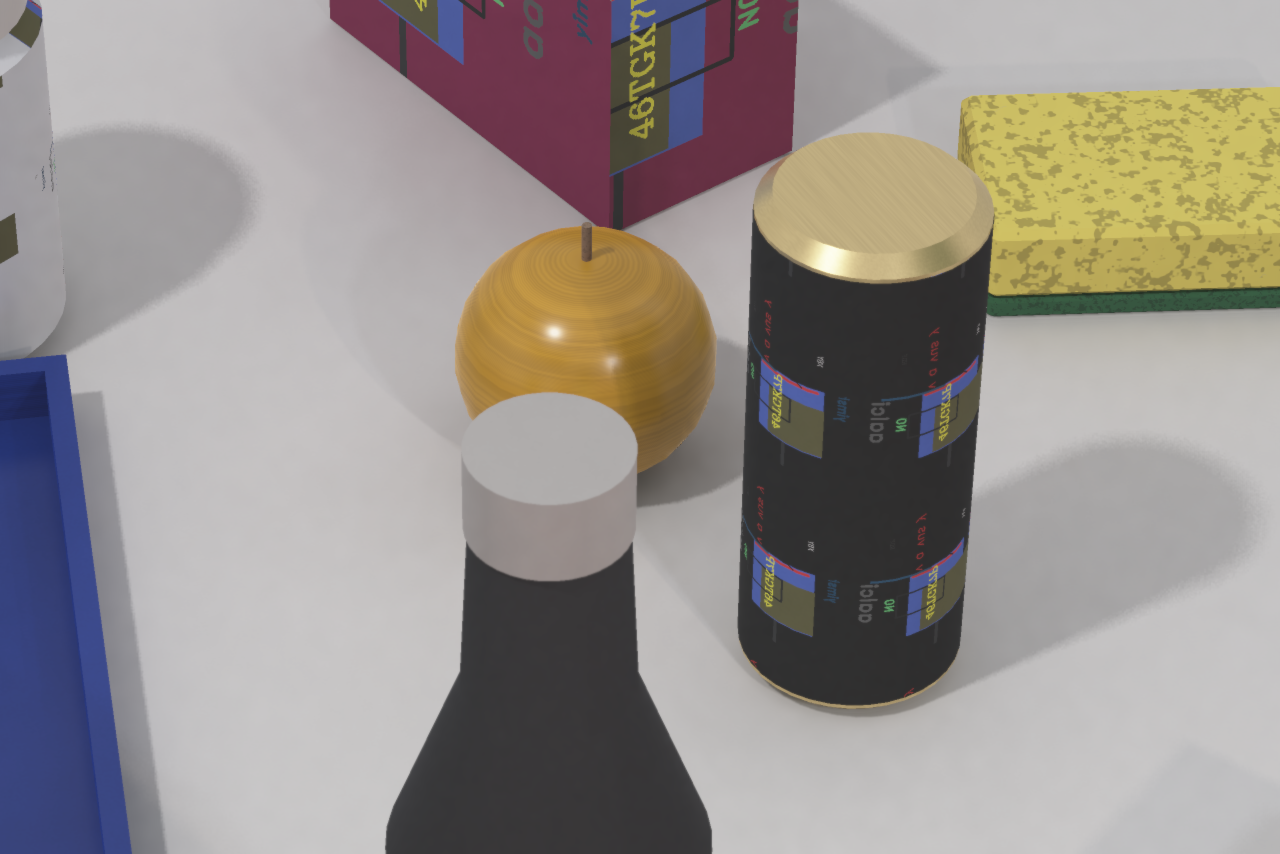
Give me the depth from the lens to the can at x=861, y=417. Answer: 988 mm
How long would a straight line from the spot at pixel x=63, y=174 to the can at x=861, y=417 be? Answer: 308 mm
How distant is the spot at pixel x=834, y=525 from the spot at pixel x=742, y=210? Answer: 208 mm
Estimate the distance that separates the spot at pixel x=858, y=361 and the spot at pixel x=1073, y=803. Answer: 123 mm
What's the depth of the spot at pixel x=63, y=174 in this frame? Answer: 1208 mm
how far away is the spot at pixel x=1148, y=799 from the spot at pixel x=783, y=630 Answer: 92 mm
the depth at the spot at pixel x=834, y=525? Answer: 1008 mm
